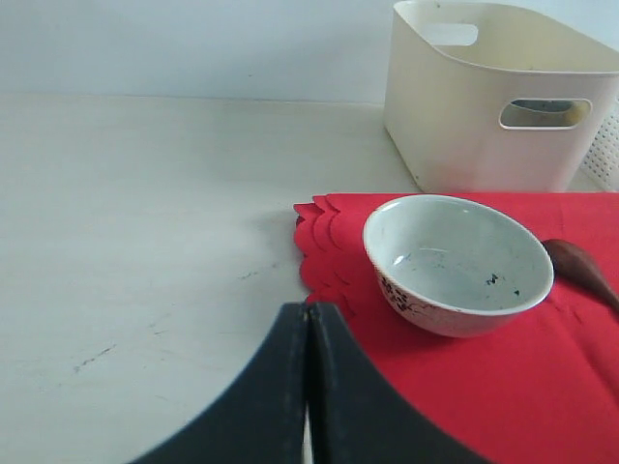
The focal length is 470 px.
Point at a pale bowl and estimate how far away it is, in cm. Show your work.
Pixel: (456, 262)
Opposite edges: (381, 289), (526, 230)
Span in the image = sqrt((526 - 381)**2 + (289 - 230)**2) = 157 px
True span ~ 10.9 cm
Depth = focal length * true span / span in the image = 470 * 10.9 / 157 = 32.6 cm
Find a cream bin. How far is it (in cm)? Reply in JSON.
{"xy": [503, 97], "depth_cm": 38.0}
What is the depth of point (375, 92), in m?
0.652
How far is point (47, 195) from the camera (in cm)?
46.1
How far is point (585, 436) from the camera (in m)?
0.264
